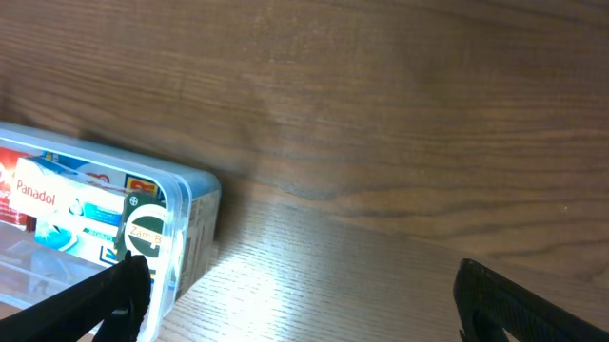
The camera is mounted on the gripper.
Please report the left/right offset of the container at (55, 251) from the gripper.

28.2cm left

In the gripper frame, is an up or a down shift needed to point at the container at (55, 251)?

down

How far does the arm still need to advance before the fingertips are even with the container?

20.5cm

